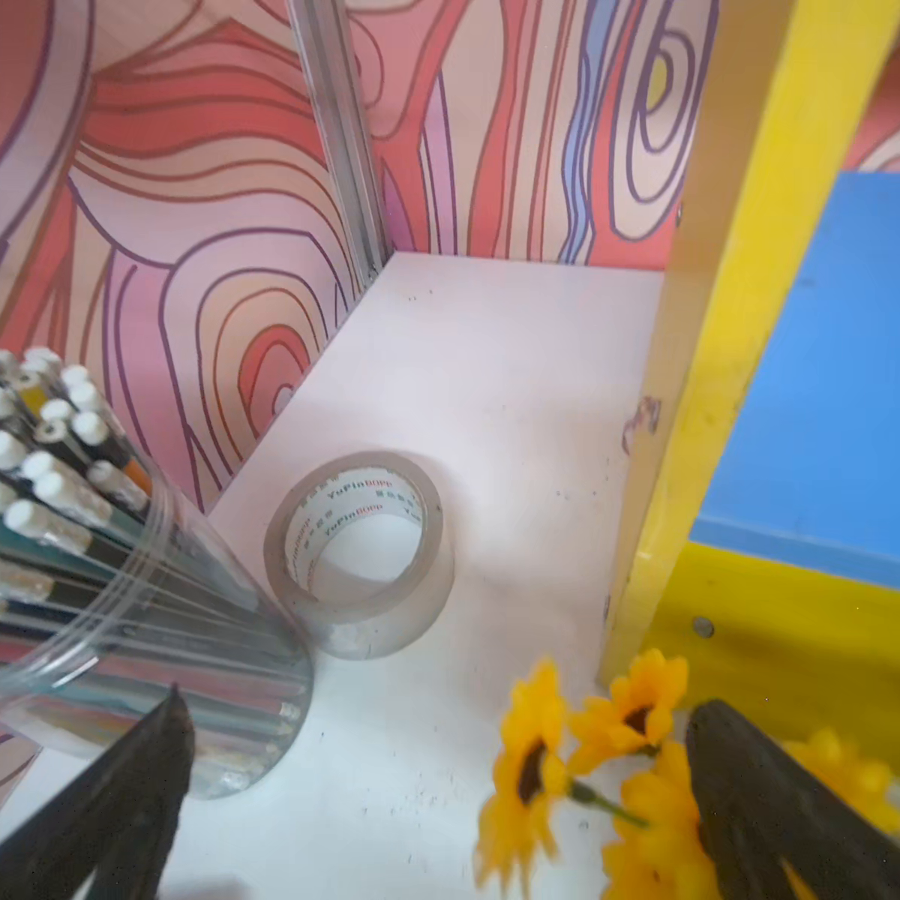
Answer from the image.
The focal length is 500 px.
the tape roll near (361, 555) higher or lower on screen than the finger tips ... higher
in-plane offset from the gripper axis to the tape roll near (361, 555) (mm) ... 46 left, 108 down
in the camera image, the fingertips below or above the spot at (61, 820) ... above
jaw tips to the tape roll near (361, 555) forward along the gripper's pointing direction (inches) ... 7.2
